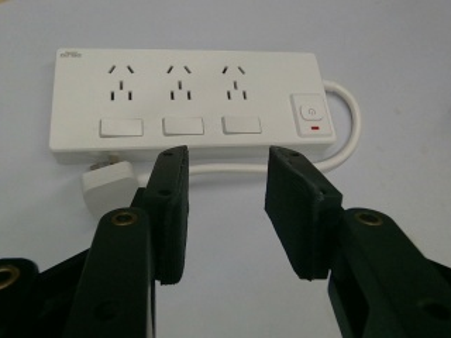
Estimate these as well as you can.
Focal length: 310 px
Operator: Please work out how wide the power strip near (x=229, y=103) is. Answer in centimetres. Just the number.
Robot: 8.7
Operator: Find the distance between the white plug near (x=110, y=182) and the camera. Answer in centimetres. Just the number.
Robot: 19.2
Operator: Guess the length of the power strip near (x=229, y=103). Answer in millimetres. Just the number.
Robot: 207
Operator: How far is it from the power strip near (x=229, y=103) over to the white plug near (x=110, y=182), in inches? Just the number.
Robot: 4.2
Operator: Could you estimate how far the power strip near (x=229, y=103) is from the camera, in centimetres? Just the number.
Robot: 23.6
